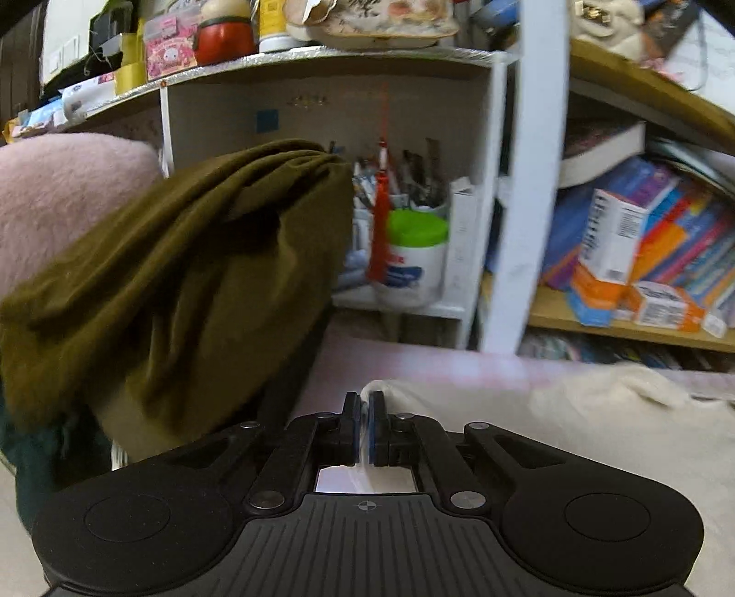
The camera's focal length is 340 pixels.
Distance to the surface at x=445, y=228 exceeds distance to the surface at x=169, y=427 by how much?
192 millimeters.
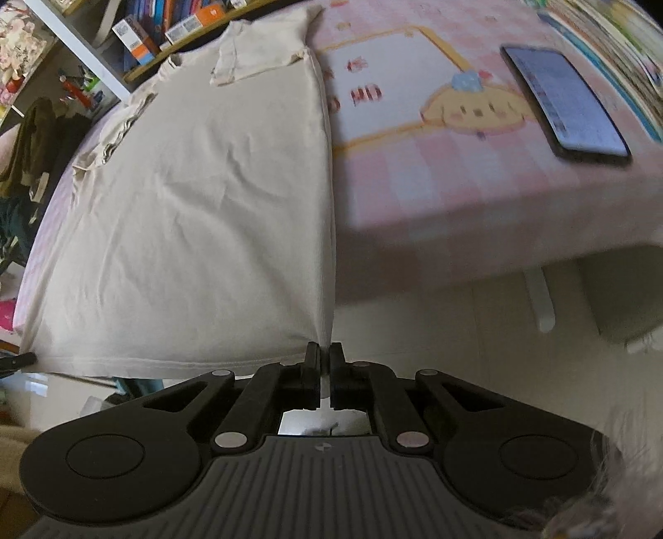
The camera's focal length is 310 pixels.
Distance to the surface at x=155, y=325 exceeds distance to the surface at x=205, y=511 by how much?
189 millimeters.
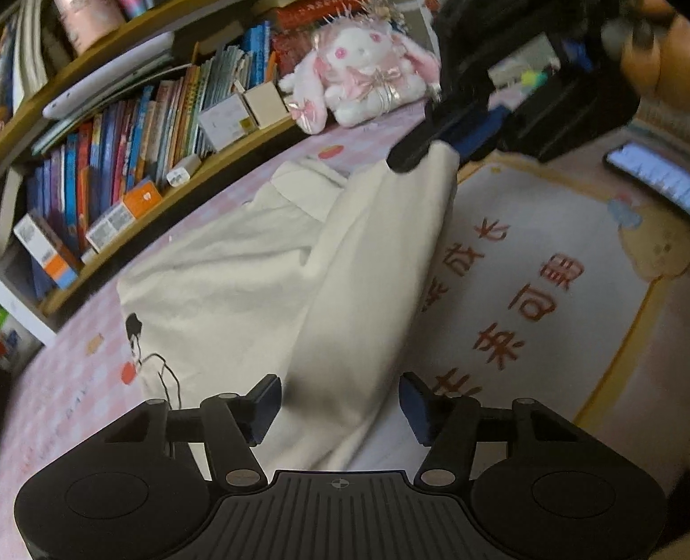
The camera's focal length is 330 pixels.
Distance to the surface at x=214, y=93 exceeds distance to the surface at x=413, y=445 by how much?
333 millimeters.
